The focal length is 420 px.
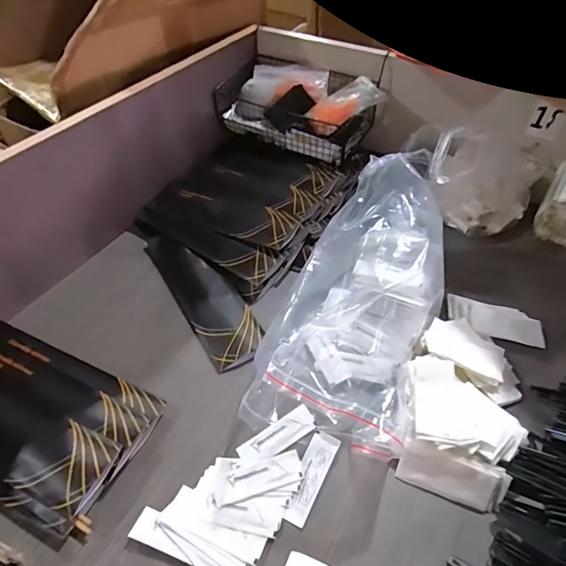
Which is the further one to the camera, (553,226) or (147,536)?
(553,226)

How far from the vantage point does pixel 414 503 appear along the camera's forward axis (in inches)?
17.38

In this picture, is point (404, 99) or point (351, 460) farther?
point (404, 99)

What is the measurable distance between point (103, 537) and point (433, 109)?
2.590 ft

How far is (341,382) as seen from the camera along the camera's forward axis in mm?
520

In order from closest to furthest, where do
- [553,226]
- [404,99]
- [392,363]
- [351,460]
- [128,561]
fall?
[128,561] < [351,460] < [392,363] < [553,226] < [404,99]

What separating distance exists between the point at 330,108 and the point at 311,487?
23.08 inches

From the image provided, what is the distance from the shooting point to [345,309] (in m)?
0.555

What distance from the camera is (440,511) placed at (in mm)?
436

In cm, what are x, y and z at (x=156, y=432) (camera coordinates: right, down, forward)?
(-14.6, 17.3, 48.8)

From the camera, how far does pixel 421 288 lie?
55.8 centimetres

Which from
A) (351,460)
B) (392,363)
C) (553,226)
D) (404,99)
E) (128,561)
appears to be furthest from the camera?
(404,99)

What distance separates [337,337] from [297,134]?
1.304 ft

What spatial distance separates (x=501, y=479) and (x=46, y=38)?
1170mm

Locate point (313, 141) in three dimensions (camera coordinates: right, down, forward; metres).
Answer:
(0.054, -0.253, 0.752)

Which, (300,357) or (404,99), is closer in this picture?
(300,357)

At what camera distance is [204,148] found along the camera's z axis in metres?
0.811

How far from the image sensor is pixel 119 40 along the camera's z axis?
679mm

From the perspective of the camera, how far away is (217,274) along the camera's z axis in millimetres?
639

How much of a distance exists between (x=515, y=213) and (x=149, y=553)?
28.20 inches

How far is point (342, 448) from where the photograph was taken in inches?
18.71

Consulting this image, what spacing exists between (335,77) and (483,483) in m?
0.696

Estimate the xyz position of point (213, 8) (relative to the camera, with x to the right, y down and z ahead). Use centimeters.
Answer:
(-12.8, -50.6, 77.7)
